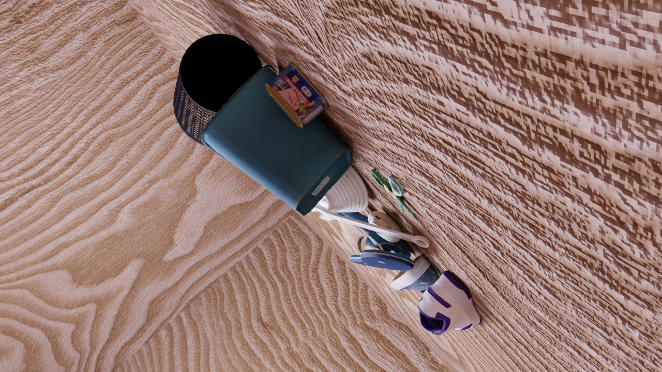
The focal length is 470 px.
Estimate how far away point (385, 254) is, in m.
1.027
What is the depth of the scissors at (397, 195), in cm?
83.9
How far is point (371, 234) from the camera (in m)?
1.119
